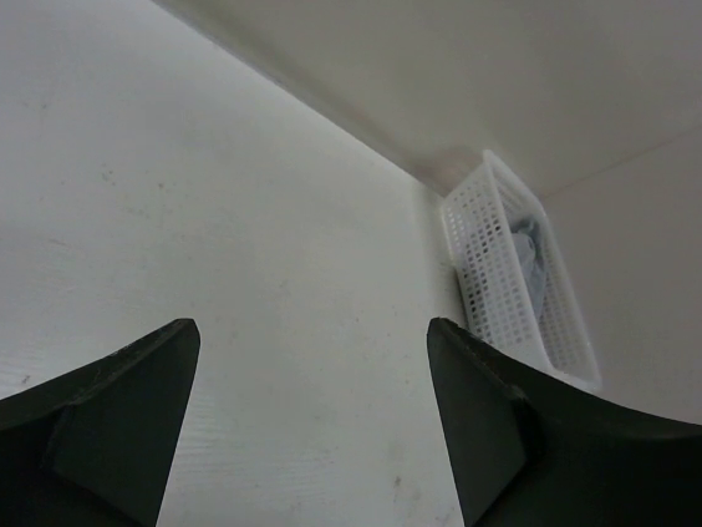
In three-dimensional space, how far apart are pixel x=42, y=92 and pixel x=701, y=422?
84.6 cm
Nearer to camera: pixel x=701, y=422, or pixel x=314, y=299?
pixel x=314, y=299
Estimate how far from the lens pixel x=670, y=204 is.
77.5 cm
